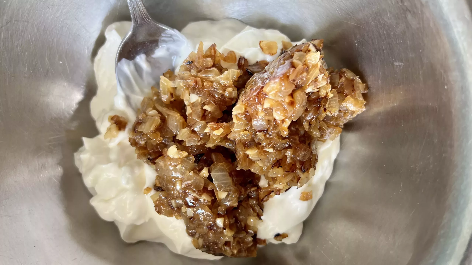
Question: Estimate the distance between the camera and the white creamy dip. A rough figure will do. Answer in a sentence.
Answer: The white creamy dip appears at a camera distance of 14 centimeters.

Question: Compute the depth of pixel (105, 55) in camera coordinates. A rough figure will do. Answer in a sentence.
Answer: The z-distance from the camera to pixel (105, 55) is 15 centimeters.

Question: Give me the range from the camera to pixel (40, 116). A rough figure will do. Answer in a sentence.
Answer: The estimated depth of pixel (40, 116) from the camera is 14 centimeters.

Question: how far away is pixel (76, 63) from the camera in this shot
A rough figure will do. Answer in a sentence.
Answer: Looking through the camera, pixel (76, 63) is about 16 centimeters away.

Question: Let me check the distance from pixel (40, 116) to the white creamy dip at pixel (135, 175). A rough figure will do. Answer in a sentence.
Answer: The distance of pixel (40, 116) from the white creamy dip at pixel (135, 175) is about 5 centimeters.

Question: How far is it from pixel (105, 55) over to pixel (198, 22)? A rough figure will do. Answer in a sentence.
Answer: Pixel (105, 55) and pixel (198, 22) are 5 centimeters apart.

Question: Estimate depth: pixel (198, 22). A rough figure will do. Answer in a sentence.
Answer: The depth at pixel (198, 22) is 16 centimeters.

